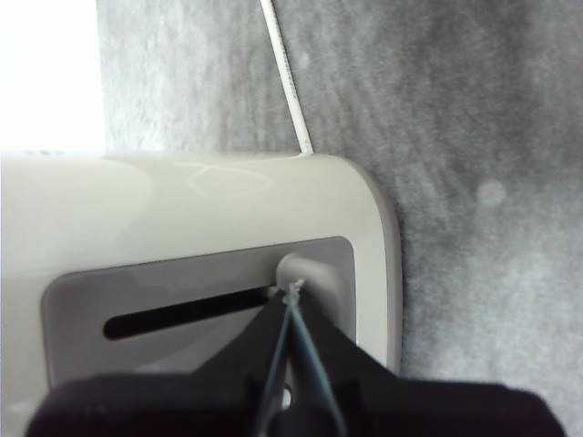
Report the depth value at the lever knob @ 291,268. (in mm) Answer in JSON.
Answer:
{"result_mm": 148}
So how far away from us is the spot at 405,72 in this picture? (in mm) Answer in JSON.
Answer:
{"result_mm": 190}
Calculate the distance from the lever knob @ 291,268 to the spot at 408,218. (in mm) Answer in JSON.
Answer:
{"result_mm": 75}
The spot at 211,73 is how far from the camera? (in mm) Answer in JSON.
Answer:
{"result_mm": 372}
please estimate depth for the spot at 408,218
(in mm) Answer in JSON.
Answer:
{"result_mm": 196}
